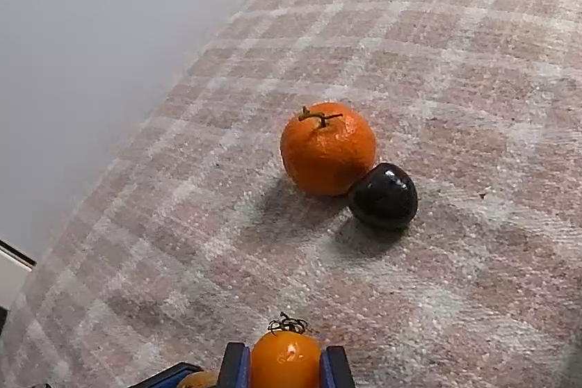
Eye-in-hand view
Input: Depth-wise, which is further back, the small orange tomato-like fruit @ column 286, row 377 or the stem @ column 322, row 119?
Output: stem
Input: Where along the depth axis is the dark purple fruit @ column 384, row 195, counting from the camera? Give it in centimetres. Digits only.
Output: 14.3
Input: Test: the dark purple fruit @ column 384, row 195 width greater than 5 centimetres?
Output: No.
